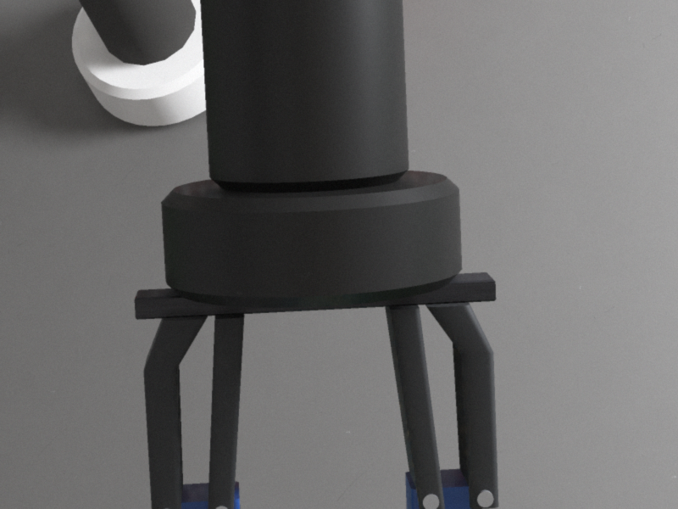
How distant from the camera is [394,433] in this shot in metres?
0.882

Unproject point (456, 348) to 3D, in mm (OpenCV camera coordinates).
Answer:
(33, 26, 518)

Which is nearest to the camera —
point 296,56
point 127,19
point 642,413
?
point 296,56

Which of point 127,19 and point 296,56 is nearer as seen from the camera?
point 296,56

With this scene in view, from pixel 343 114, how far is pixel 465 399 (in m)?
0.087

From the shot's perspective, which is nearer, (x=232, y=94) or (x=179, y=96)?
(x=232, y=94)

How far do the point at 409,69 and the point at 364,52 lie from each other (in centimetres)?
49.3

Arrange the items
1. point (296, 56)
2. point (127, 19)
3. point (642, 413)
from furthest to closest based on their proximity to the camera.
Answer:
point (127, 19), point (642, 413), point (296, 56)

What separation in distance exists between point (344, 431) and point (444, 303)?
38.7 centimetres

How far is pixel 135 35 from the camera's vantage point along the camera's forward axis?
942 mm

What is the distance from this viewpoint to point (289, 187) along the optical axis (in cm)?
48.4

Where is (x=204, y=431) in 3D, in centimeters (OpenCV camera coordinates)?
(-6.5, 8.6, 90.3)

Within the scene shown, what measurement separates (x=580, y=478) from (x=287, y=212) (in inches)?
16.47

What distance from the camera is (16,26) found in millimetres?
1040

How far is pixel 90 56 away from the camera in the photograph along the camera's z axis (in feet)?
3.202

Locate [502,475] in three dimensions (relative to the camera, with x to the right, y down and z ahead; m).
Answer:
(0.076, 0.102, 0.861)

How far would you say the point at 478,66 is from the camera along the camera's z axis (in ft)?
3.164

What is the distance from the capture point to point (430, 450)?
0.508m

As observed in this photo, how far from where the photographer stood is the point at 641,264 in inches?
35.21

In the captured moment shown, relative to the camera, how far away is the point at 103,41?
37.93 inches

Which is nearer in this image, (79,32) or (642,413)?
(642,413)

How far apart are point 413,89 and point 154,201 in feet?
0.482

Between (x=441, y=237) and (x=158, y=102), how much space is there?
19.52 inches
